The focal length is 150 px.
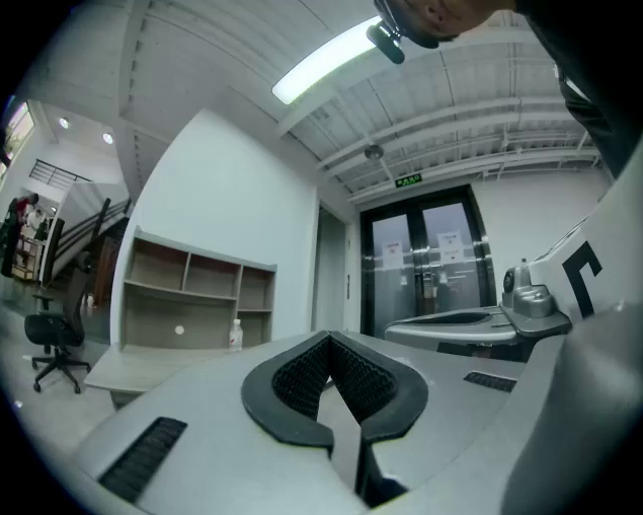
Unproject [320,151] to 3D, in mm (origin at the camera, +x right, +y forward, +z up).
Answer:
(-23, 1887, 1480)

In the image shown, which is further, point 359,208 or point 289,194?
point 359,208

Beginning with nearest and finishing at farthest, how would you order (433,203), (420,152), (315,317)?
(420,152), (433,203), (315,317)

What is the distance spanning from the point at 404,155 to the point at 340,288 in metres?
2.30

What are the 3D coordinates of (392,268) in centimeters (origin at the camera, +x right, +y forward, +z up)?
(114.6, 233.5, -17.4)

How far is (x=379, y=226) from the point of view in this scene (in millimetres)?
2676

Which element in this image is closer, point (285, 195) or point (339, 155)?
point (285, 195)

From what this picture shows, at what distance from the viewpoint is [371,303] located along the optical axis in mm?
2391

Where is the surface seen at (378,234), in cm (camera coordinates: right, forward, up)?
(102.4, 264.7, 41.4)

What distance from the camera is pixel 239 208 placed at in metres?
1.05

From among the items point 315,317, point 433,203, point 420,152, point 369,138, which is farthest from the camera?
point 315,317

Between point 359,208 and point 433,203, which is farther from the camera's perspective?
point 359,208

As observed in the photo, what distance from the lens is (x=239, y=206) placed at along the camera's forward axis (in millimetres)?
1050

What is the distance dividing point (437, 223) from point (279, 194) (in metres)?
2.30

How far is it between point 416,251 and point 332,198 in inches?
60.16

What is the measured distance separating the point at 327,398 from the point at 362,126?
3080 mm

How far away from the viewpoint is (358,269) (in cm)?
247.5

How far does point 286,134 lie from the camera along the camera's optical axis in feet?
5.06

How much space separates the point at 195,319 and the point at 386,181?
2783 mm

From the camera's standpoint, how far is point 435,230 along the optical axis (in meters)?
2.00

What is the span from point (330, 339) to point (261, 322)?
45.00 inches

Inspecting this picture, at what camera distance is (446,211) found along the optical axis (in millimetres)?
1954

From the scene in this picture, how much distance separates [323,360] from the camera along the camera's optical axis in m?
0.10
